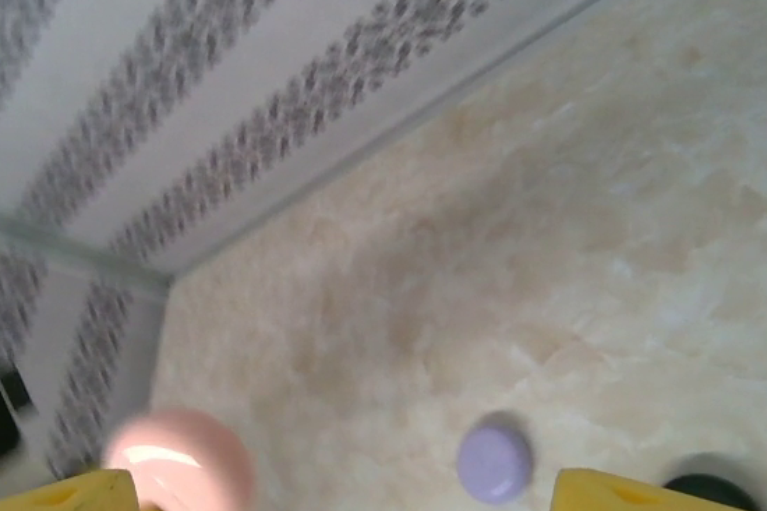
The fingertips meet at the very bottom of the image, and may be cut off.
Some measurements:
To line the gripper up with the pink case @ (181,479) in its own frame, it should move 0.05 metres to the left and 0.05 metres down.
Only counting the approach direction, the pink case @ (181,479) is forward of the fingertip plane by 0.05 metres.
